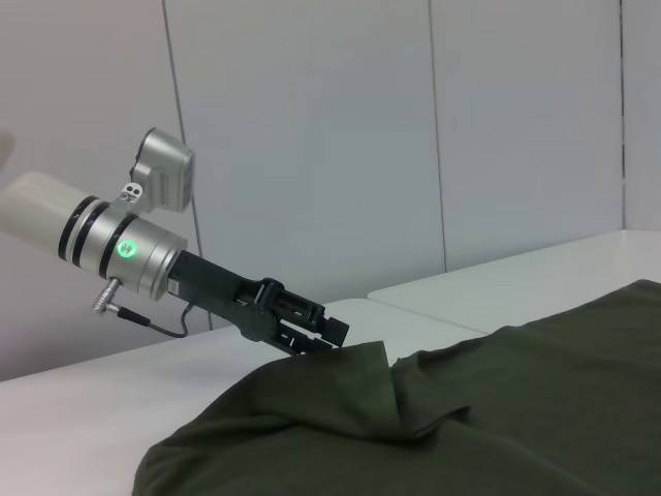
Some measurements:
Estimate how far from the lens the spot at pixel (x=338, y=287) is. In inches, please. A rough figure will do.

37 inches or so.

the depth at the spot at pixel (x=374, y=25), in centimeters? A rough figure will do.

Estimated at 91 centimeters.

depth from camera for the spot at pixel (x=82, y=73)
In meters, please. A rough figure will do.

The camera is 0.75 meters from the spot at pixel (x=82, y=73).

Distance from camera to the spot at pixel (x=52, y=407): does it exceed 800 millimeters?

no

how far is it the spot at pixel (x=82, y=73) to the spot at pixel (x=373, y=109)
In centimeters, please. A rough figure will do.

I'd say 40 centimeters.

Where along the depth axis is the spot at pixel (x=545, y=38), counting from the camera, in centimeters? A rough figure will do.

Around 105 centimeters.

